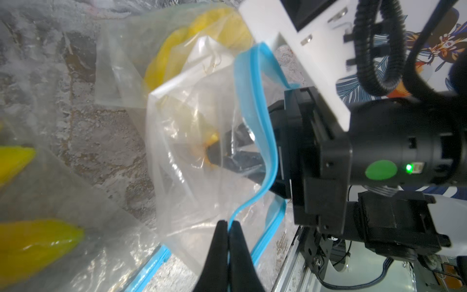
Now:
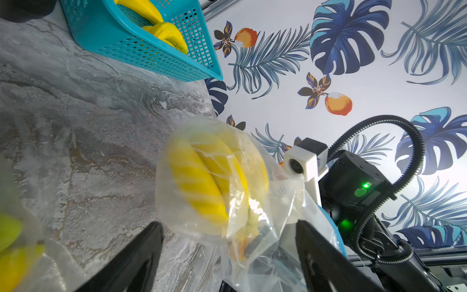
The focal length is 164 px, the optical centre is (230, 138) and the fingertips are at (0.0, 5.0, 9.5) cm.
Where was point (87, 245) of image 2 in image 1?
[104, 160]
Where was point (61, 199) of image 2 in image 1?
[63, 108]
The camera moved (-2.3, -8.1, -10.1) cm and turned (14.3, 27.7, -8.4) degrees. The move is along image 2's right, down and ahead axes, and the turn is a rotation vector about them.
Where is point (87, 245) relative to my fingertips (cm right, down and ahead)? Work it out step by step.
Match in image 1: (104, 160)
Lens distortion: small
With the camera's turn undone = (104, 160) rotated by (-14.3, -27.7, 8.4) degrees = (-165, 199)
Shift in x = -165 - 87 = -252 px
Pixels from centre = -165 - 230 = -395 px
Depth = (focal length × move right - pixels from centre × move ahead) / shift = (164 × (-2.3) - (-395) × (-10.1)) / (-252) = (-377.2 - 3989.5) / (-252) = -4366.7 / (-252) = 17.3 cm
Right of the camera ≈ -15.1 cm
Down from the camera ≈ 10.7 cm
From the fingertips = (right, down, depth) - fingertips = (-15.1, 10.7, 17.3) - (0.0, 5.0, 9.5) = (-15.1, 5.7, 7.8) cm
Between the fingers? no
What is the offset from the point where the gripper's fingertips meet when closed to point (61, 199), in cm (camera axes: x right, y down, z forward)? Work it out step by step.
Match in image 1: (63, 108)
Lens distortion: small
With the camera's turn undone = (63, 108) rotated by (-14.3, -27.7, 8.4) degrees = (-256, 75)
Shift in x = -256 - 61 = -317 px
Pixels from centre = -256 - 230 = -486 px
Depth = (focal length × move right - pixels from centre × move ahead) / shift = (164 × (-2.3) - (-486) × (-10.1)) / (-317) = (-377.2 - 4908.6) / (-317) = -5285.8 / (-317) = 16.7 cm
Right of the camera ≈ -17.3 cm
Down from the camera ≈ 5.9 cm
From the fingertips = (right, down, depth) - fingertips = (-17.3, 5.9, 16.7) - (0.0, 5.0, 9.5) = (-17.3, 0.9, 7.2) cm
Between the fingers? no
